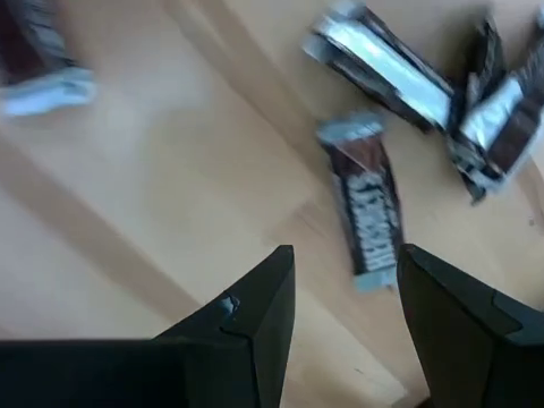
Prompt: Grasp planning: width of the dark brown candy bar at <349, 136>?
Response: 2.9 centimeters

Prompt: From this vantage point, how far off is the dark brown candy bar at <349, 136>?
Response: 15.9 centimeters

